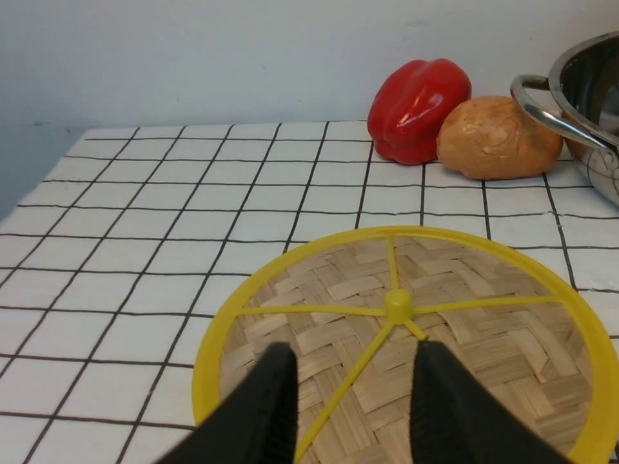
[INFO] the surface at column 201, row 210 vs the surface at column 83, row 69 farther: the surface at column 83, row 69
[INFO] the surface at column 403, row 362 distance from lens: 28 centimeters
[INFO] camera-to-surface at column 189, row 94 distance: 59 centimeters
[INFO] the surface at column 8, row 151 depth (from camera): 66 centimeters
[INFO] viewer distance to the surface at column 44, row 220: 48 centimeters
